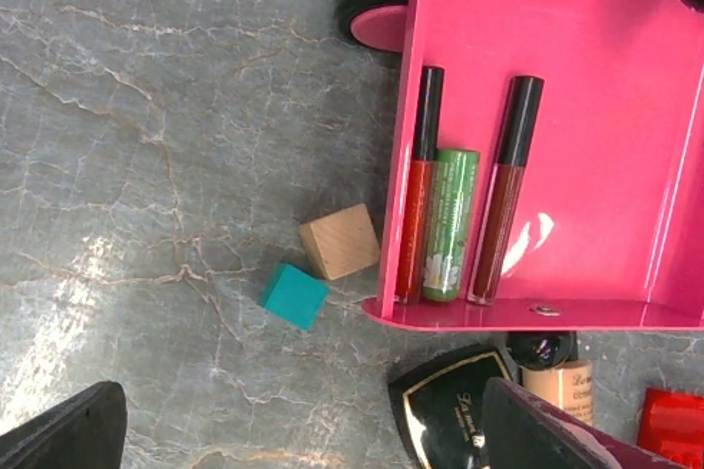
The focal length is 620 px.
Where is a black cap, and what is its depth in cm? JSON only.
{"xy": [525, 85], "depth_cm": 26.9}
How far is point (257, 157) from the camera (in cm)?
31.9
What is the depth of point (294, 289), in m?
0.30
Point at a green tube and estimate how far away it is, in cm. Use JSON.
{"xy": [449, 217], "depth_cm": 27.4}
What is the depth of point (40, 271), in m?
0.30
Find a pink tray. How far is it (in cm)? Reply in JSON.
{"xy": [655, 70], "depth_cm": 28.8}
